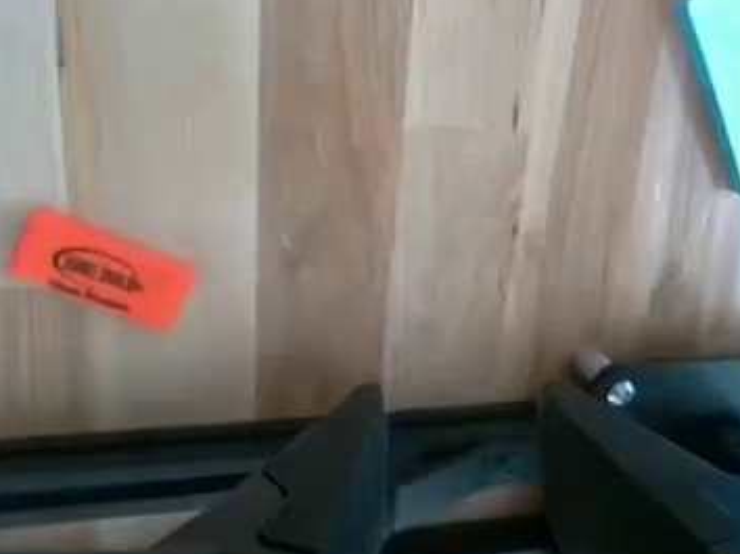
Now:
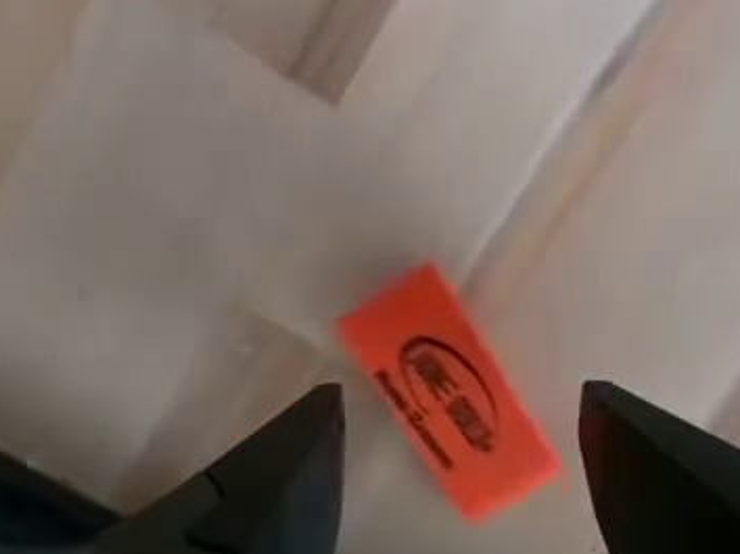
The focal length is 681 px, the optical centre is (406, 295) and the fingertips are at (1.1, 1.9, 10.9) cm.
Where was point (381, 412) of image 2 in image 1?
[78, 302]
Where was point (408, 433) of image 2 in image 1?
[93, 305]
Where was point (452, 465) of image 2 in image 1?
[128, 307]
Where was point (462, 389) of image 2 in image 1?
[101, 265]
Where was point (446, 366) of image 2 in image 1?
[83, 258]
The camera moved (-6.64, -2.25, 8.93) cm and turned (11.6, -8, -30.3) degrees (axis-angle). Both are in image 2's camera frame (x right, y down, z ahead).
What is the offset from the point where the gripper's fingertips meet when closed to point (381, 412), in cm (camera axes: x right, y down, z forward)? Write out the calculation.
Same point in image 1: (78, 302)
Lens distortion: small
Corrected for the turn = (78, 302) rotated by (-11.6, 8, 30.3) degrees = (189, 296)
Shift in x = 189 - 381 = -192 px
Pixels from centre = 189 - 406 = -217 px
Depth = (focal length * move right - pixels from centre * move ahead) / shift = (681 * (-6.64) - (-217) * 8.93) / (-192) = (-4521.84 - (-1937.81)) / (-192) = -2584.03 / (-192) = 13.5 cm
Right of the camera = (x - centre x) * depth / focal length = (381 - 406) * 13.5 / 681 = -0.5 cm
Down from the camera = (y - centre y) * depth / focal length = (412 - 295) * 13.5 / 681 = 2.3 cm
Offset = (right, down, depth) - fingertips = (-0.5, 2.3, 13.5) - (1.1, 1.9, 10.9) = (-1.6, 0.4, 2.6) cm
Between the fingers? no
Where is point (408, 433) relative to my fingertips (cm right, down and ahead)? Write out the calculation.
Same point in image 1: (93, 305)
Lens distortion: small
Corrected for the turn = (93, 305) rotated by (-11.6, 8, 30.3) degrees = (199, 306)
Shift in x = 199 - 408 = -209 px
Pixels from centre = 199 - 406 = -207 px
Depth = (focal length * move right - pixels from centre * move ahead) / shift = (681 * (-6.64) - (-207) * 8.93) / (-209) = (-4521.84 - (-1848.51)) / (-209) = -2673.33 / (-209) = 12.8 cm
Right of the camera = (x - centre x) * depth / focal length = (408 - 406) * 12.8 / 681 = 0.0 cm
Down from the camera = (y - centre y) * depth / focal length = (433 - 295) * 12.8 / 681 = 2.6 cm
Offset = (right, down, depth) - fingertips = (0.0, 2.6, 12.8) - (1.1, 1.9, 10.9) = (-1.1, 0.7, 1.9) cm
Between the fingers? maybe
